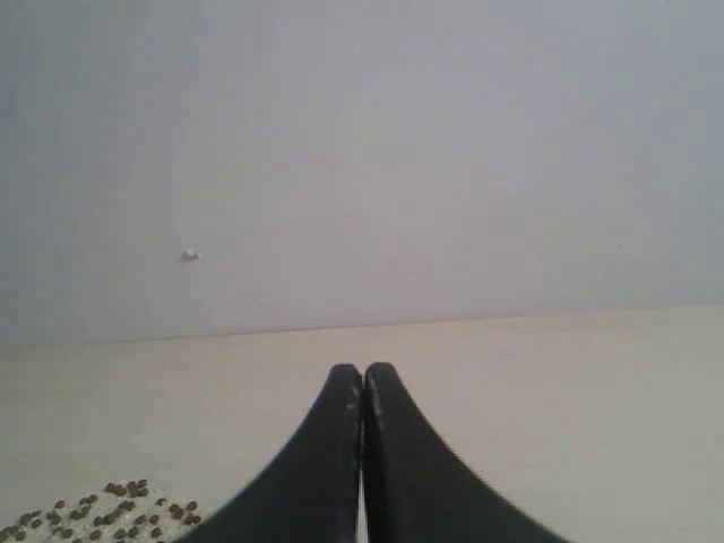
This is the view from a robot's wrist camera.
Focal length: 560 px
Depth of the point at <337, 192> from the viewer?
Answer: Roughly 68.7 cm from the viewpoint.
What's the z-distance of the point at <287, 169> from the camera?
Answer: 69.1 cm or so.
Which of the point at <407, 387> or the point at <258, 287> is the shorter distance from the camera?
Answer: The point at <407, 387>, it seems.
So how far away from us is the point at <227, 98> in this picture?
Answer: Its depth is about 67.1 cm.
I want to know how far the point at <565, 488> is from the camera.
Answer: Somewhere near 41.7 cm.
Guess how far the point at <128, 322> is from the lens.
Answer: The point at <128, 322> sits about 84.7 cm away.
Not the pixel distance, the real one: how far is the point at <407, 387> from the point at <227, 98>?
Answer: Around 39.6 cm.
